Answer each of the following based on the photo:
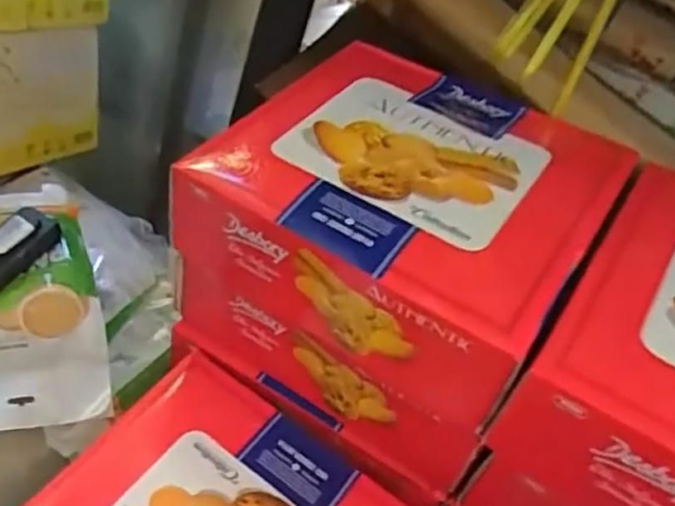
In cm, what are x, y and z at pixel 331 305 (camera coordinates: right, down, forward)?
(-0.5, 3.7, 46.6)

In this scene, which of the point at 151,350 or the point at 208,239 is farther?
the point at 151,350

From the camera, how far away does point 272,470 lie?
0.506m

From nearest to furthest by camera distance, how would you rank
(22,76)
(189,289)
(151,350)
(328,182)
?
(328,182)
(189,289)
(151,350)
(22,76)

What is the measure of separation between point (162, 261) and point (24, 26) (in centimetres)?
33.8

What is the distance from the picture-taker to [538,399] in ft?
1.339

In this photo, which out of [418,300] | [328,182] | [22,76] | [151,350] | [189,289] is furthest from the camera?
[22,76]

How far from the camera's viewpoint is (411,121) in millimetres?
550

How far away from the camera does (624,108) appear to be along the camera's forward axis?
28.10 inches

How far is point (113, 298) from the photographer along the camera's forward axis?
788 mm

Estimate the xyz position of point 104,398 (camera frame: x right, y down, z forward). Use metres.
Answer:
(-0.215, 0.135, 0.586)

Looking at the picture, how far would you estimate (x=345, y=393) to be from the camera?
526 millimetres

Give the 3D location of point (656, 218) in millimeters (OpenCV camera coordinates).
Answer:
(229, -25, 518)

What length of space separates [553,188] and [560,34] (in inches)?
6.61

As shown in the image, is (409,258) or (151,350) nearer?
(409,258)

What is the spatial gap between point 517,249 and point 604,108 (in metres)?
0.319

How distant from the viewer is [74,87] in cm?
88.1

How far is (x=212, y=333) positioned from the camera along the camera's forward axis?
0.572 metres

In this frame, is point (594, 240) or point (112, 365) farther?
point (112, 365)

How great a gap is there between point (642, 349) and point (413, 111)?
0.837ft

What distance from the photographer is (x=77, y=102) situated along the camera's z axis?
2.925 feet

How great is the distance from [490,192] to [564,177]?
0.073 meters

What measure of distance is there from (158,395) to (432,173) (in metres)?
0.285
